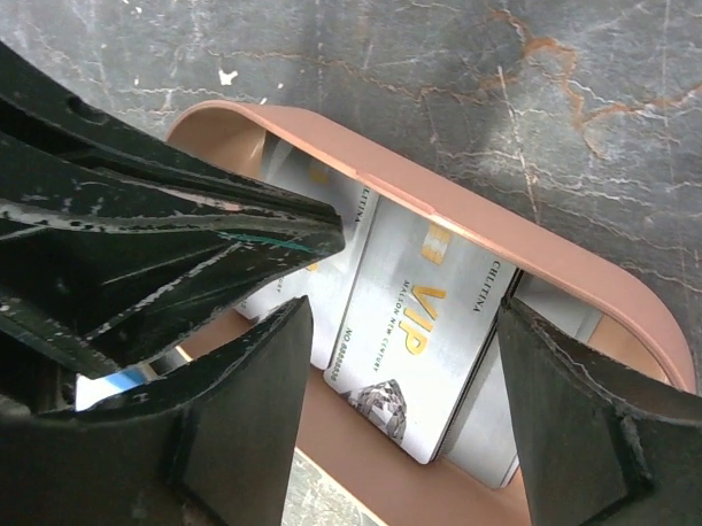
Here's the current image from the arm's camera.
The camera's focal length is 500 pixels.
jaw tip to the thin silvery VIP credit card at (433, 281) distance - 1.8 cm
